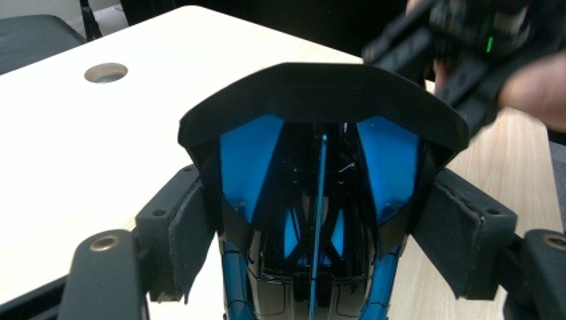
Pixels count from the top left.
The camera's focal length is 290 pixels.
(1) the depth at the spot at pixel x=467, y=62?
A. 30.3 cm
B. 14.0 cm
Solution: B. 14.0 cm
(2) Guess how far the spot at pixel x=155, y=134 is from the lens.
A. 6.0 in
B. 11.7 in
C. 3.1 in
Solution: B. 11.7 in
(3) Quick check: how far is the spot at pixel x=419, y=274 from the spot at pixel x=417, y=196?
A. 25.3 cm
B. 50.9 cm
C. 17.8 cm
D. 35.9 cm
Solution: C. 17.8 cm
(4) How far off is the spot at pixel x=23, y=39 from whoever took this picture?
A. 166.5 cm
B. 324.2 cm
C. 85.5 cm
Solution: C. 85.5 cm
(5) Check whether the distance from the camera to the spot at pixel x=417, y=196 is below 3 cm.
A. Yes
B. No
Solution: B. No
